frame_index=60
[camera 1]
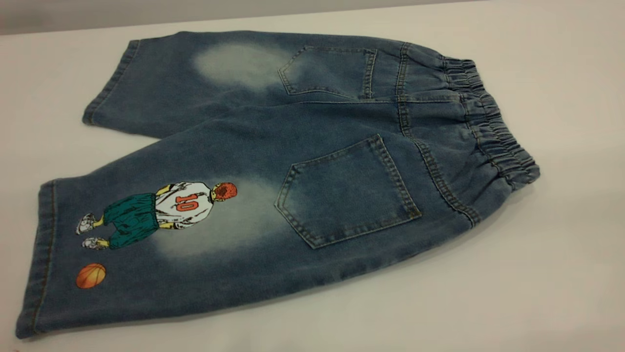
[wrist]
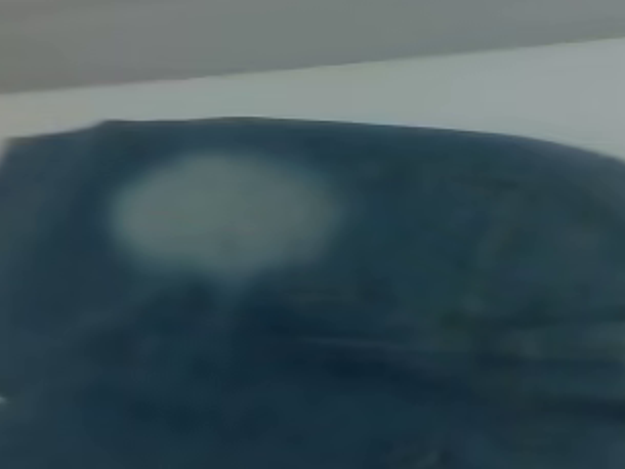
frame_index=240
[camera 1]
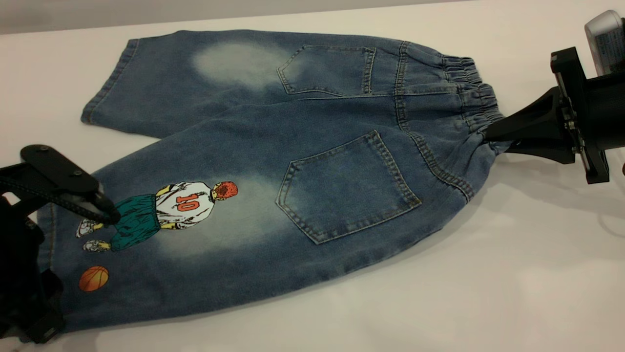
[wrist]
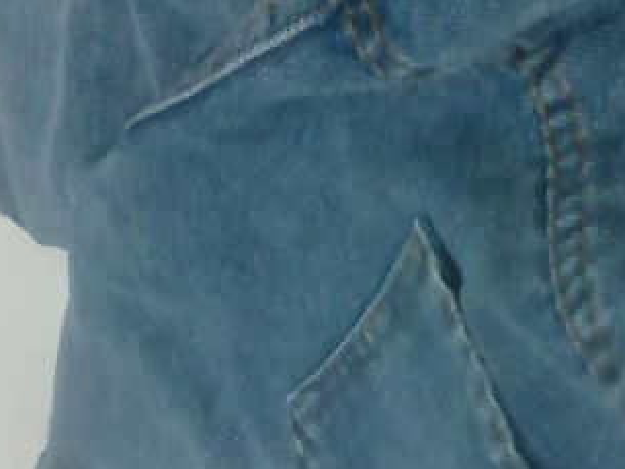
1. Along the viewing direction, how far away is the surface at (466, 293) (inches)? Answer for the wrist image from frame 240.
Approx. 9.0 inches.
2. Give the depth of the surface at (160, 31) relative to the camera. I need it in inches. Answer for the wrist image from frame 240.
Approx. 13.3 inches.
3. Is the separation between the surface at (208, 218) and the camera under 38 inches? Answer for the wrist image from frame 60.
Yes.
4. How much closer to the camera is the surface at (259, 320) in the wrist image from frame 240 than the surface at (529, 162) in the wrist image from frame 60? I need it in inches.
13.6 inches.
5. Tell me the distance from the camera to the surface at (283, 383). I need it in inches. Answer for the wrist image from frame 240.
Approx. 12.4 inches.
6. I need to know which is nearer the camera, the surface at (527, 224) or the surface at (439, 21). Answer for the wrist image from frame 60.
The surface at (527, 224).
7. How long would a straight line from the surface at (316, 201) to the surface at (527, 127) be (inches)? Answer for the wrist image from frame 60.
Approx. 4.9 inches.
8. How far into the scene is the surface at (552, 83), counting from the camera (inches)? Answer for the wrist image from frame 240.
Approx. 7.6 inches.
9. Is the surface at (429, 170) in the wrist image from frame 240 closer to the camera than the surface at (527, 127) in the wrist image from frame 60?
Yes.
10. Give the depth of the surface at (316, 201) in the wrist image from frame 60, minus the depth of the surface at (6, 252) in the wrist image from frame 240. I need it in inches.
4.7 inches.
